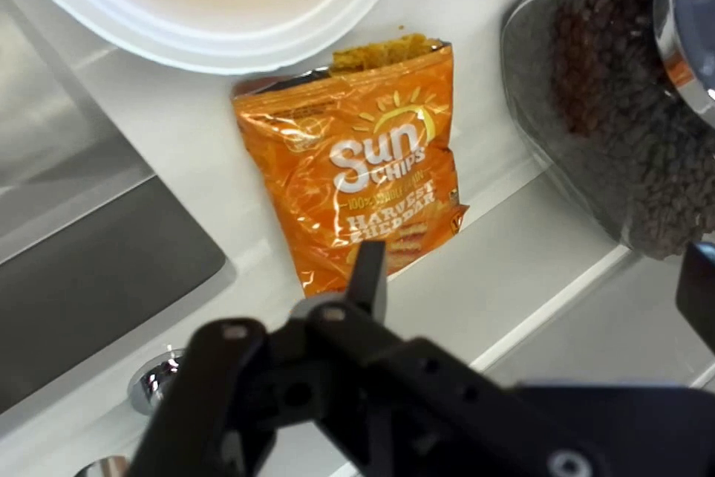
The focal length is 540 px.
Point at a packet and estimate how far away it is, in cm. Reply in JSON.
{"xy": [342, 125], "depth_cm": 29.4}
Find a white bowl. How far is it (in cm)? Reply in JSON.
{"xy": [220, 11], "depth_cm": 22.7}
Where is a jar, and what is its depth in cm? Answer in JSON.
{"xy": [702, 54], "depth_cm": 25.8}
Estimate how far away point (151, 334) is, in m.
0.352
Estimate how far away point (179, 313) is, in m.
0.357
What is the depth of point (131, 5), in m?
0.199
